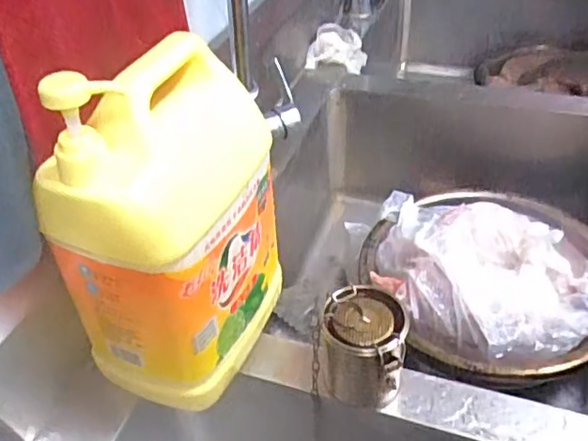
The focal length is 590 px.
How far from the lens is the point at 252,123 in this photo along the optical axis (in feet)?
1.607

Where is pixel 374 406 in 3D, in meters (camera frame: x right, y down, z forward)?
(0.071, 0.165, 0.521)

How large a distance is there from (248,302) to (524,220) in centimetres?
50.5

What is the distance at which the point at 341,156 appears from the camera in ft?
3.639

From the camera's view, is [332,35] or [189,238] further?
[332,35]

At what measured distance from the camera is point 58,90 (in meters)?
0.344

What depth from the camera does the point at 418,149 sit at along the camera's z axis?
1092 mm

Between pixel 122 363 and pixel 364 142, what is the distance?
694 mm

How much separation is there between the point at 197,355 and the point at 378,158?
0.715 m

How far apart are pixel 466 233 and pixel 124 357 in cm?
49.4

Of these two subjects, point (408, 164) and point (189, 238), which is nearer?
point (189, 238)

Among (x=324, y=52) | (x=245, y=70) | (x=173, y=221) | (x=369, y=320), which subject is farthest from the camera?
(x=324, y=52)

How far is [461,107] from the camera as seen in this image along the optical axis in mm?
996

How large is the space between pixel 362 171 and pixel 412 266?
0.381 meters

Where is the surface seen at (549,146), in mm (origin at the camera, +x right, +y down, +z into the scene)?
(484, -139, 1117)

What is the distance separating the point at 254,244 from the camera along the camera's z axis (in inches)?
20.18

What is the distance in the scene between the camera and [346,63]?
103.9cm

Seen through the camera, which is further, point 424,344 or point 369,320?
point 424,344

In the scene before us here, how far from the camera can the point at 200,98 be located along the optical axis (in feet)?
1.485

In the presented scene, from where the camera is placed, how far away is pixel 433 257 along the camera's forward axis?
770 mm

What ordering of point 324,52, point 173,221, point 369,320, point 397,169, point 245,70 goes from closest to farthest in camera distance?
point 173,221 → point 369,320 → point 245,70 → point 324,52 → point 397,169

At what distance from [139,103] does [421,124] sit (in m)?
0.713

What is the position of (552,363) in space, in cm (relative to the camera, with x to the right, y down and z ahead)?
(31.0, 17.2, 70.9)
